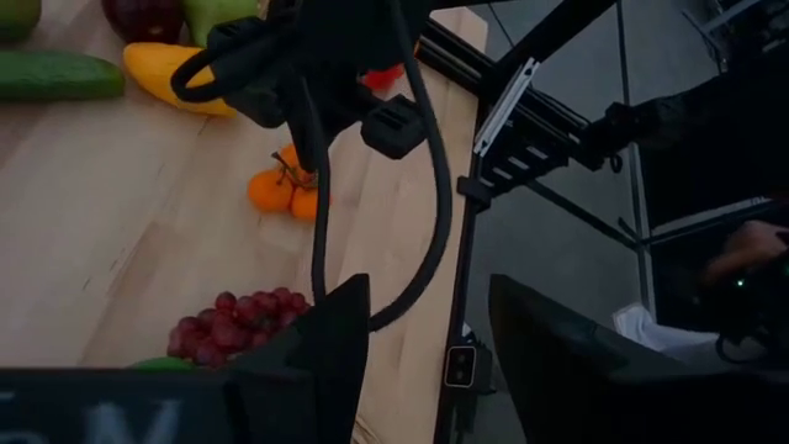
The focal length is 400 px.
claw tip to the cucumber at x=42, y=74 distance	394 millimetres
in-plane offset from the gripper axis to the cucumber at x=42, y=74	301 millimetres to the left, then 61 millimetres up
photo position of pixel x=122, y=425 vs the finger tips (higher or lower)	lower
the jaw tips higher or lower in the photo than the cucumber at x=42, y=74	lower
